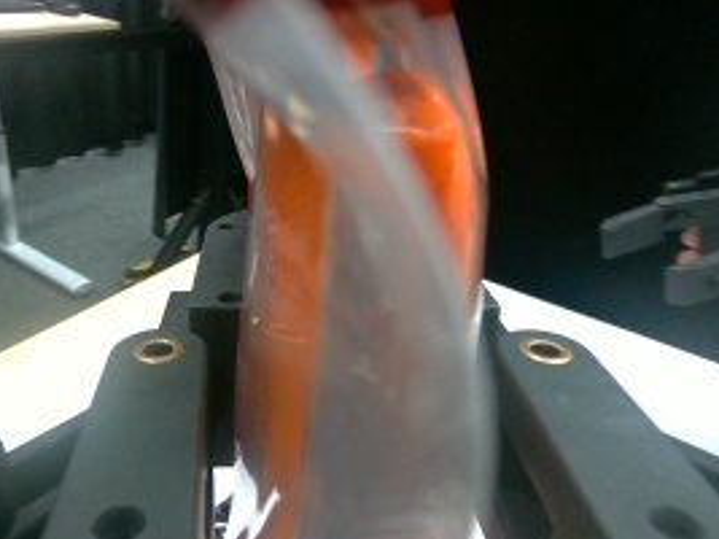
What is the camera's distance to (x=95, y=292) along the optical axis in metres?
1.581

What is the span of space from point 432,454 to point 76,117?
2538mm

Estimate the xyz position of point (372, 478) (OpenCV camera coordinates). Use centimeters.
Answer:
(0.1, 2.6, 7.3)

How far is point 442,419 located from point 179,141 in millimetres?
1526

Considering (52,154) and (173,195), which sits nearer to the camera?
(173,195)

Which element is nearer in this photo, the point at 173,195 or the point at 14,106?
the point at 173,195

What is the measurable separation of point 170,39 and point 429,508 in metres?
1.399

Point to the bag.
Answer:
(359, 292)

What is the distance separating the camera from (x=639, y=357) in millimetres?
555

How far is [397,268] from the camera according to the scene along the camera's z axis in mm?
73

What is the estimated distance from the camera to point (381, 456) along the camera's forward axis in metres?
0.072

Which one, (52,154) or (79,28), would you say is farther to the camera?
(52,154)

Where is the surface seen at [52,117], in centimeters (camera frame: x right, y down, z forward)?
(-119.5, -59.6, 214.6)

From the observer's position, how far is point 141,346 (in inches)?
2.95

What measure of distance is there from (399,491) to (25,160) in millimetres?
2466

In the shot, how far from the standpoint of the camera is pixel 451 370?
7.3 centimetres

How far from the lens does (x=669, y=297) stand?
348 mm

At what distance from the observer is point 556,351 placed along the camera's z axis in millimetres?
84
